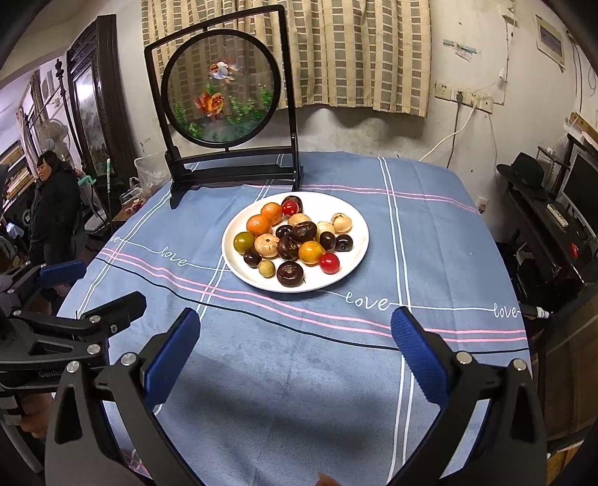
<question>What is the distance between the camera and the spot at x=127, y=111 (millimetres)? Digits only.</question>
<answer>1109</answer>
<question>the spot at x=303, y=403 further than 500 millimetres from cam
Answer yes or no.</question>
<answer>no</answer>
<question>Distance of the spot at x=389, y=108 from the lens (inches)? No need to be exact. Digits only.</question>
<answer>31</answer>
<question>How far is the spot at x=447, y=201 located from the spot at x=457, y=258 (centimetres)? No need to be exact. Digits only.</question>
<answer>18</answer>
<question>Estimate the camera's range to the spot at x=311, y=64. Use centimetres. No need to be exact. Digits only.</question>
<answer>79</answer>
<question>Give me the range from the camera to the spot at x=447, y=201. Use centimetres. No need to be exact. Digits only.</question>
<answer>46</answer>
